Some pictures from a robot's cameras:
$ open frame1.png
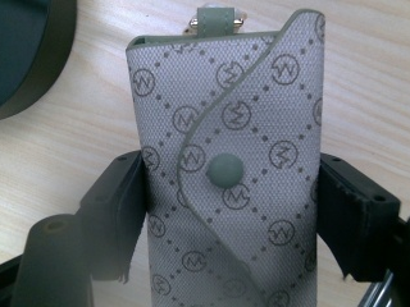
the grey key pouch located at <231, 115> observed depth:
73 mm
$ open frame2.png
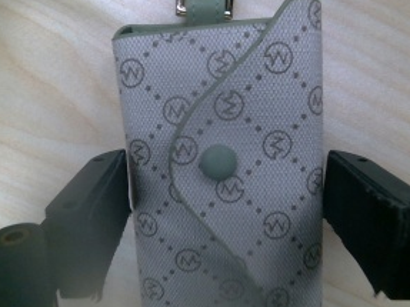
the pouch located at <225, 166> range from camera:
86 mm
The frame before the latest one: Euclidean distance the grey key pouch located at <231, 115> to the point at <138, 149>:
123 mm
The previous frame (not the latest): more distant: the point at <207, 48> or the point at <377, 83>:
the point at <377, 83>
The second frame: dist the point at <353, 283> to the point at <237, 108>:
88 mm
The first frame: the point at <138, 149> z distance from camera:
185 mm
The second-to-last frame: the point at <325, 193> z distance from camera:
82 mm
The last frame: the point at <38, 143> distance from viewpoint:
117 mm
